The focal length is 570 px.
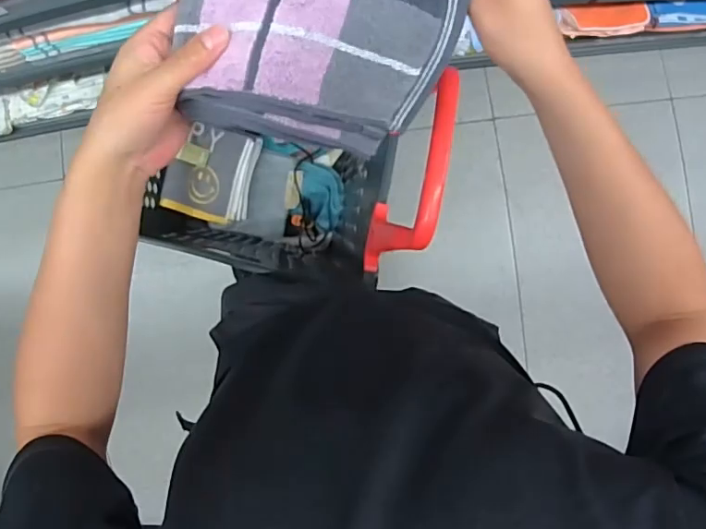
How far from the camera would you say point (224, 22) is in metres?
0.333

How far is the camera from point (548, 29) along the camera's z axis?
0.358 m

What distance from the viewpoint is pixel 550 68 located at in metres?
0.360

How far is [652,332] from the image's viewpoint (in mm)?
405

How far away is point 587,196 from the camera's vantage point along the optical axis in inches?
15.77

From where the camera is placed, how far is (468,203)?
1.537 m

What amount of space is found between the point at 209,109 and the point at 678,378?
359mm

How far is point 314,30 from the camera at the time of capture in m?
0.336

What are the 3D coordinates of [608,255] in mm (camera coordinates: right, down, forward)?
(196, -2, 408)

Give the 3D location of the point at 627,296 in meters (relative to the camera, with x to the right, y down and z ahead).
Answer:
(0.213, 0.030, 0.408)

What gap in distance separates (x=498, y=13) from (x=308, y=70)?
0.140m

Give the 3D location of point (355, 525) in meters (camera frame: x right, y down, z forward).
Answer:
(0.002, 0.125, 0.250)

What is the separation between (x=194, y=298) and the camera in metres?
1.601

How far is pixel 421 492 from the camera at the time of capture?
26.7 cm
